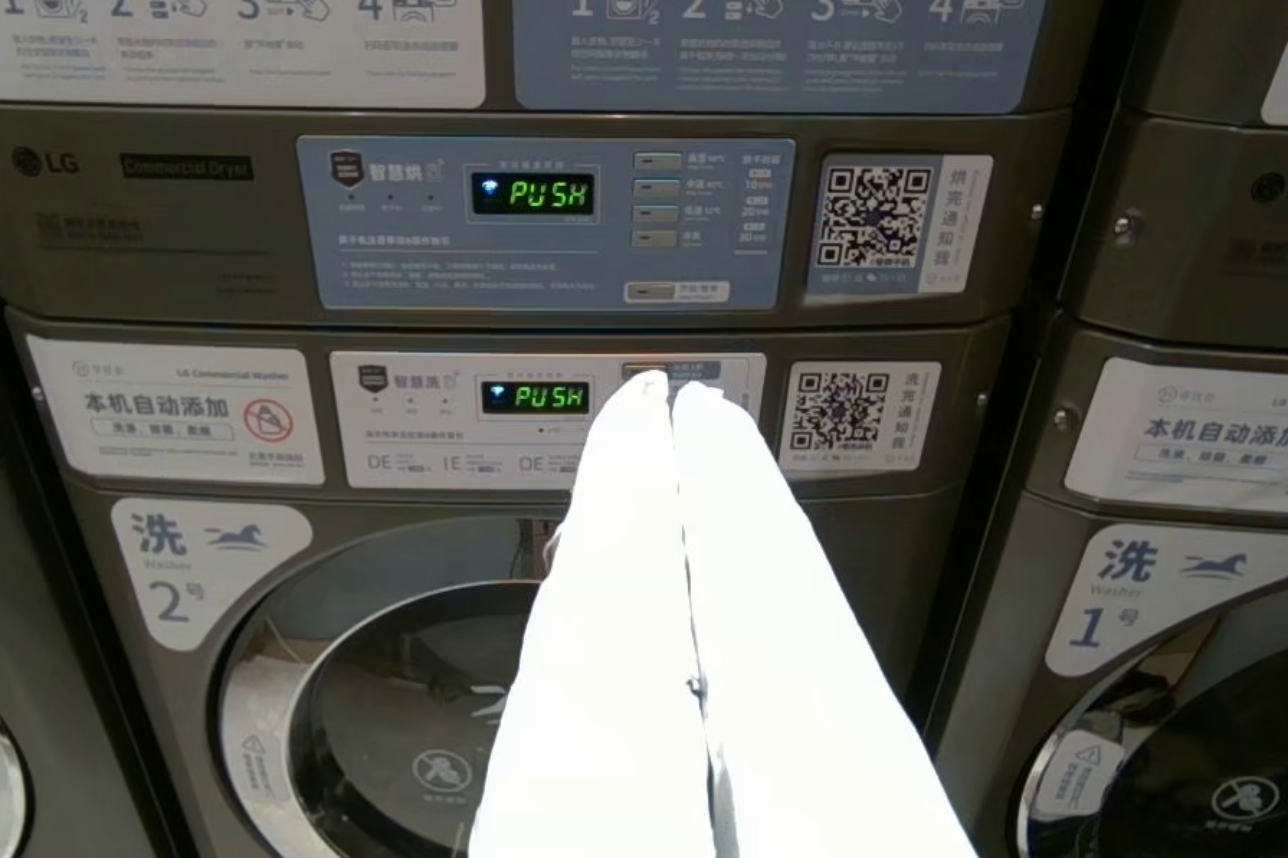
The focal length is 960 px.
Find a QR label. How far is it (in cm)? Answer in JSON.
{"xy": [854, 426], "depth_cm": 65.4}
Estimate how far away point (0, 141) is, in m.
0.540
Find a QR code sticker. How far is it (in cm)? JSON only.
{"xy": [874, 203], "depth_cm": 56.6}
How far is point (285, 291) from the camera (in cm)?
58.5
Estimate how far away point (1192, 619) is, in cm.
71.7
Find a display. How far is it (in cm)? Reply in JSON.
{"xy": [508, 193], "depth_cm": 55.2}
